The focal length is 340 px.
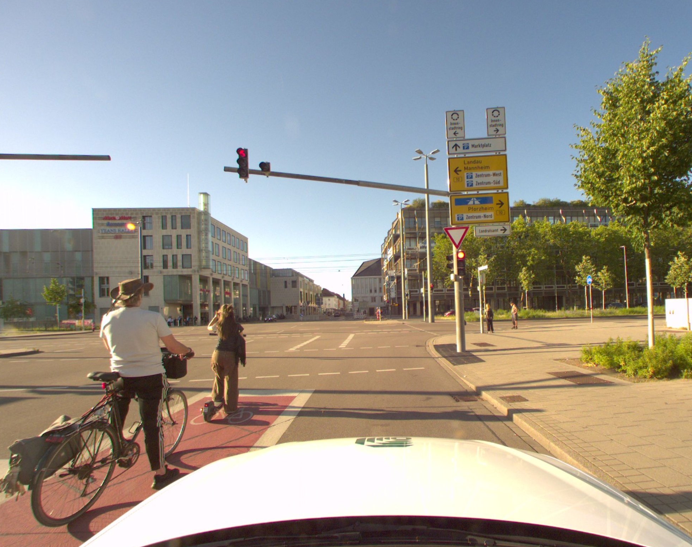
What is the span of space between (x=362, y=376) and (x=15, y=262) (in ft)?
268

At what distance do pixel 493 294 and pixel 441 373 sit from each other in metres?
63.6

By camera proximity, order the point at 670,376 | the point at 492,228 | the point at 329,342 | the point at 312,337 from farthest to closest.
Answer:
the point at 312,337
the point at 329,342
the point at 492,228
the point at 670,376

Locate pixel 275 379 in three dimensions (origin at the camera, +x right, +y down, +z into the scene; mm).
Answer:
(-1505, 2272, 7448)

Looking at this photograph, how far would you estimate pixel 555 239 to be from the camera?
53.0 m

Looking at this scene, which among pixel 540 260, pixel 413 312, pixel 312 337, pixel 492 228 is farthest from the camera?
pixel 413 312

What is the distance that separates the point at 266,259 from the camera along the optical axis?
115 ft

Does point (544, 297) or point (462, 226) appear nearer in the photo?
point (462, 226)

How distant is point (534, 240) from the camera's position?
55843 millimetres

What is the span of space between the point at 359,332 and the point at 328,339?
169 inches

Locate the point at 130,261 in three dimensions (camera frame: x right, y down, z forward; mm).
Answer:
(-37612, -1783, 65239)

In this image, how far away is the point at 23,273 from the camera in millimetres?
65501

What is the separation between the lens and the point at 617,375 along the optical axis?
19.4ft

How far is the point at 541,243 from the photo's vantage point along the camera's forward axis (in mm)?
55747

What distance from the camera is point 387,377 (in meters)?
7.29

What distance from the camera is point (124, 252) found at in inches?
2577

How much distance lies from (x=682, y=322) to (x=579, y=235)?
152 feet

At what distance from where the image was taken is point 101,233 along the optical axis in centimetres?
6570

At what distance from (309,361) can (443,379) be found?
4.37 meters

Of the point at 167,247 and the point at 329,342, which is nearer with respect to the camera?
the point at 329,342

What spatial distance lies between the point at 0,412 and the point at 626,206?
11942 mm

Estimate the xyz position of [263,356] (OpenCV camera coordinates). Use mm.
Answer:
(-2656, 2687, 11335)

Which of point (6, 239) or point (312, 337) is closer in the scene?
point (312, 337)
